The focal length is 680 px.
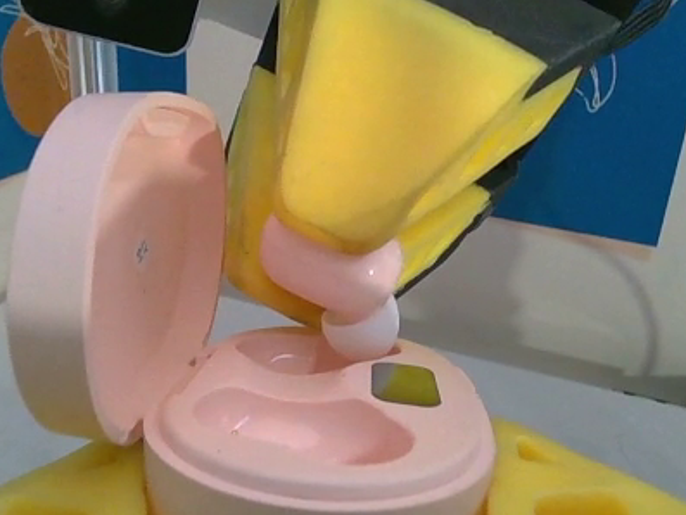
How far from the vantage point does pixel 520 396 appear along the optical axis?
0.65 meters

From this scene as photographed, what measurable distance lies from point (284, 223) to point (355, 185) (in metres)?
0.01

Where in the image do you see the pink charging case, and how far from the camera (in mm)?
[311, 484], 61 mm

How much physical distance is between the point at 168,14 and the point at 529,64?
0.10 m

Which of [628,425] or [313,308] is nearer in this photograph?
[313,308]

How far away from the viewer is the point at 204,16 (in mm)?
175

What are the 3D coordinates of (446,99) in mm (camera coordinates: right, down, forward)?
(14, -21, 90)

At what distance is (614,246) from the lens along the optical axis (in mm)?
687

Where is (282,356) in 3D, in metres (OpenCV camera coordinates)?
(-0.009, 0.014, 0.096)

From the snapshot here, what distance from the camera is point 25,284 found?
0.194 feet

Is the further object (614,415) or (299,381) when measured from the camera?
(614,415)

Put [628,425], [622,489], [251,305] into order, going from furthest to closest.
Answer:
[251,305], [628,425], [622,489]

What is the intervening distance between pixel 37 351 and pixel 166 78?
787 millimetres

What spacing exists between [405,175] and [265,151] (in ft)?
0.14

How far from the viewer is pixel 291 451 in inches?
2.62

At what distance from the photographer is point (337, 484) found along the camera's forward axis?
62mm

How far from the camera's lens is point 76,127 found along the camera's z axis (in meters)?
0.07

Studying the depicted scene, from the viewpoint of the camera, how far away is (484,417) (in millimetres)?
79

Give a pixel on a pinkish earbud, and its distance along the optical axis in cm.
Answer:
(337, 277), 9.2 cm
